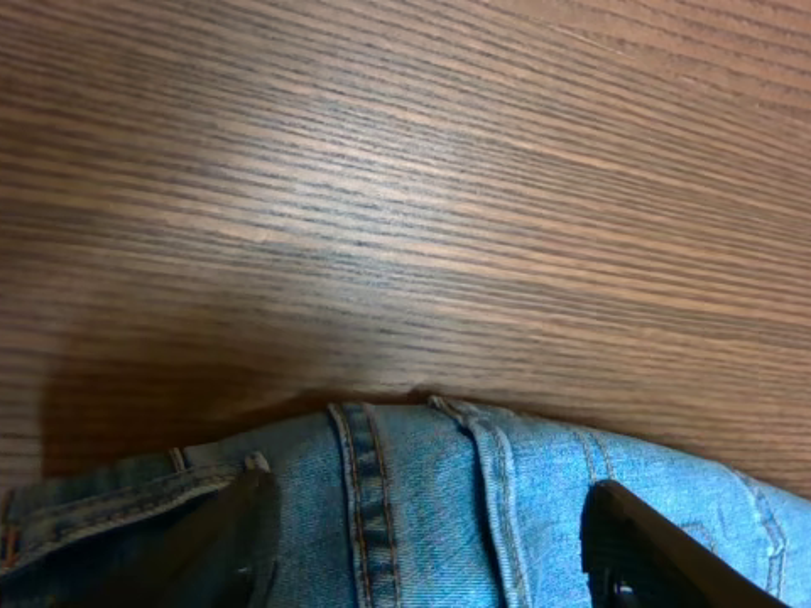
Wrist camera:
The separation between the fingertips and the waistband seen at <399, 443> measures 4.6 cm.
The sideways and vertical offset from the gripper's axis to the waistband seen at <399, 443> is 0.9 cm to the left and 2.1 cm down.
